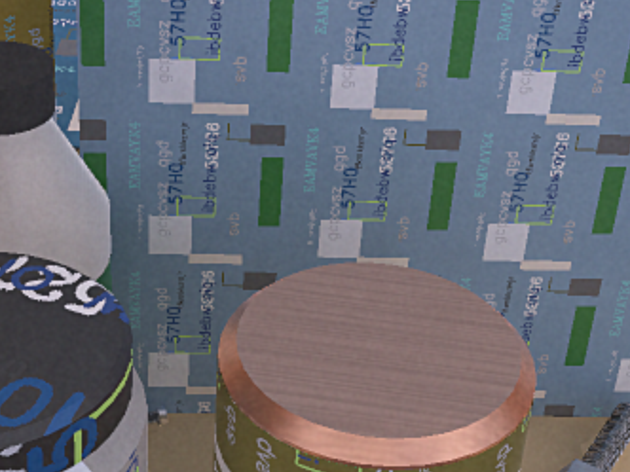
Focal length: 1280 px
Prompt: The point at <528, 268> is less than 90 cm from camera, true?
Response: Yes

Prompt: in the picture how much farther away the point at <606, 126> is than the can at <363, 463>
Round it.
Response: Approx. 12 cm

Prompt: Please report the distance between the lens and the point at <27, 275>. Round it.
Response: Approx. 28 cm

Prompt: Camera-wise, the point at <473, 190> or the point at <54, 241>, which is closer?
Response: The point at <54, 241>

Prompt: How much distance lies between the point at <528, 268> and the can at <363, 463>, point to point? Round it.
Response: Approx. 16 cm

